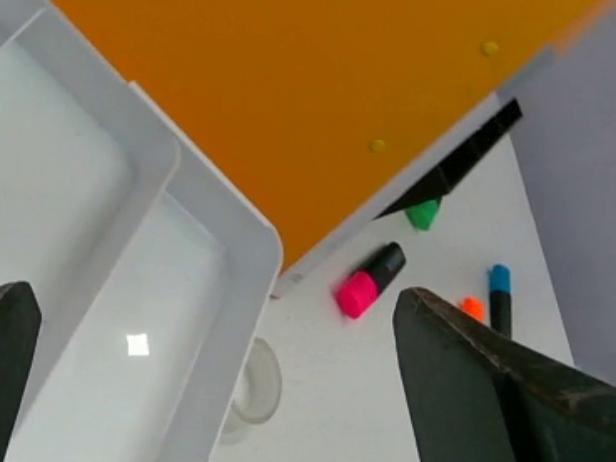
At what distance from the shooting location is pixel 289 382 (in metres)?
0.43

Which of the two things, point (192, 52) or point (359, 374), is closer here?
point (192, 52)

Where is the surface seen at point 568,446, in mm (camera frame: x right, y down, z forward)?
(28, 23, 74)

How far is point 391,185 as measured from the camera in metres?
0.42

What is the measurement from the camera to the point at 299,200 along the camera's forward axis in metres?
0.41

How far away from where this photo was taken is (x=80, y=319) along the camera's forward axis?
28.6 centimetres

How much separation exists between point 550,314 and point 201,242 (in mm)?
583

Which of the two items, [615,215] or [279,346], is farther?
[615,215]

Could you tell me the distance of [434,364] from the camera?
122 mm

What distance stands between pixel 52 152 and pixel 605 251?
0.79 m

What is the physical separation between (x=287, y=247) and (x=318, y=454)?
138mm

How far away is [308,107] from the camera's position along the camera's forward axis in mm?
387

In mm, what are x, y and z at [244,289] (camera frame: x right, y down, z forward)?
(-38, 34, 386)

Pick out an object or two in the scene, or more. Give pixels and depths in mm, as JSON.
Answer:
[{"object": "tape roll", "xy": [252, 389], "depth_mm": 397}]

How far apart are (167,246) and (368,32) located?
0.17 metres

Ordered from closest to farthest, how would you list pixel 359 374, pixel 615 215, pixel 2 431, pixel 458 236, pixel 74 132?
pixel 2 431, pixel 74 132, pixel 359 374, pixel 458 236, pixel 615 215

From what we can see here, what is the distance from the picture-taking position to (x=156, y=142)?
0.35 meters

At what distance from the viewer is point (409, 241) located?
0.61m
